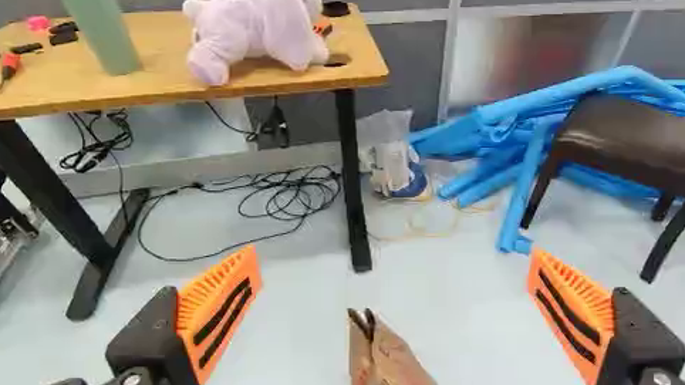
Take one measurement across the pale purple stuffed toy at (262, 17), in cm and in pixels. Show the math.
True span: about 27.3 cm
Edges: (193, 29), (322, 7)
Span in the image = sqrt((322 - 193)^2 + (29 - 7)^2) = 131 px
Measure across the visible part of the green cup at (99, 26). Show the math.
True span: about 7.7 cm
Edges: (81, 33), (120, 19)
Span in the image = sqrt((120 - 81)^2 + (33 - 19)^2) = 41 px
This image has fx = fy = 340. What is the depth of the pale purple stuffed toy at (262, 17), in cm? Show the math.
Distance from the camera = focal length * true span / span in the image = 340 * 27.3 / 131 = 70.9 cm
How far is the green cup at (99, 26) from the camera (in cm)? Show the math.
Distance from the camera = focal length * true span / span in the image = 340 * 7.7 / 41 = 63.9 cm
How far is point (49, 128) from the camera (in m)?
1.27
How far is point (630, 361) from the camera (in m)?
0.11
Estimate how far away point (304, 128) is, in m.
1.52
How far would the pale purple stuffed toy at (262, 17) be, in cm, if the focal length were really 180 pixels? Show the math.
Distance from the camera = focal length * true span / span in the image = 180 * 27.3 / 131 = 37.5 cm
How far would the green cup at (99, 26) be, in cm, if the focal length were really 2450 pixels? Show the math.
Distance from the camera = focal length * true span / span in the image = 2450 * 7.7 / 41 = 460.1 cm
